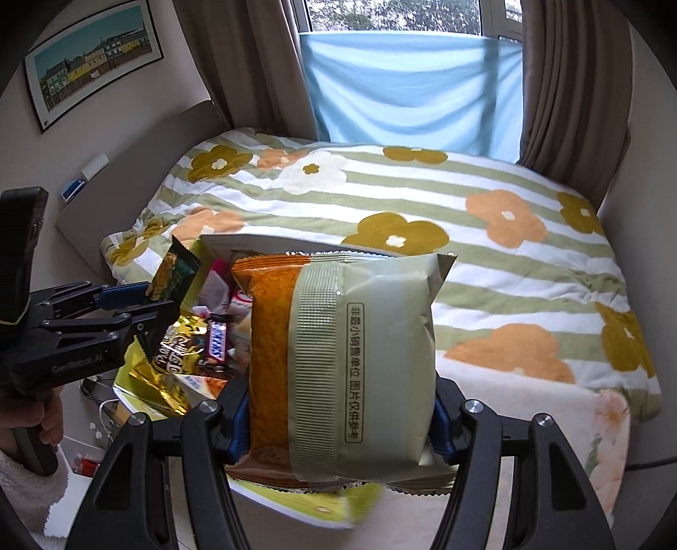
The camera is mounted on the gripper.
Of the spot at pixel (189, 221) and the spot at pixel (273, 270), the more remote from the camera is the spot at pixel (189, 221).
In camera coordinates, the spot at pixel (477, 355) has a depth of 44.3 cm.
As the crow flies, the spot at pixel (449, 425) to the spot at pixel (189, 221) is 96.7 cm.
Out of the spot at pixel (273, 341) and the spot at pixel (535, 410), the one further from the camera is the spot at pixel (535, 410).
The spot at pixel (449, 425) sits 6.8 cm from the camera.
